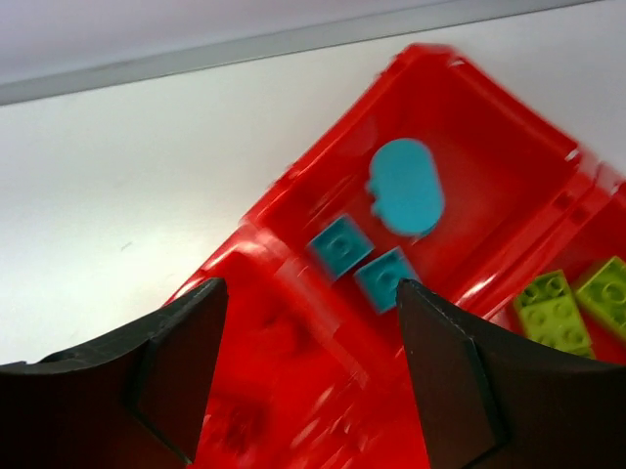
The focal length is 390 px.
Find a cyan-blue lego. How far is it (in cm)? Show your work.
Position in the image: (342, 244)
Edges: (321, 261), (360, 230)
Apparent size = √((360 - 321)² + (261 - 230)²) = 50 px
True size ≈ 3.3 cm
Distance = focal length · true size / apparent size = 390 · 3.3 / 50 = 25.7 cm
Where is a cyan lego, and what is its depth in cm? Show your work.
Position in the image: (379, 277)
Edges: (366, 294), (411, 266)
Apparent size = √((411 - 366)² + (294 - 266)²) = 53 px
True size ≈ 3.4 cm
Distance = focal length · true size / apparent size = 390 · 3.4 / 53 = 25.0 cm
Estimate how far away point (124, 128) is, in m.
0.33
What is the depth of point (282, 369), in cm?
27.4
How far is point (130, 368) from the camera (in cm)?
7.5
